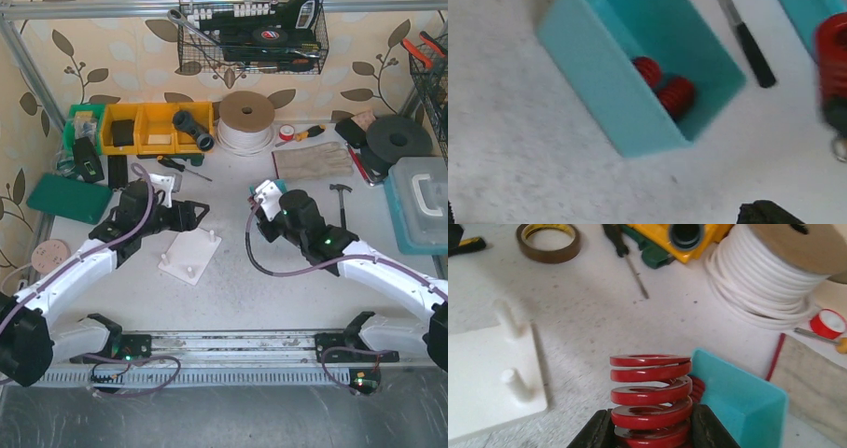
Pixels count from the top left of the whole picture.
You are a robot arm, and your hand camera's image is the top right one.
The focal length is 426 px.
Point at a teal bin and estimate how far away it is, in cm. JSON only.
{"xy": [600, 43], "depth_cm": 29.3}
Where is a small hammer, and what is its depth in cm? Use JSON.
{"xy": [736, 22], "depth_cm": 50.9}
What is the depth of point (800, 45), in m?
0.591
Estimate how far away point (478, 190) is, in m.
0.266
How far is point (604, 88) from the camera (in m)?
0.313
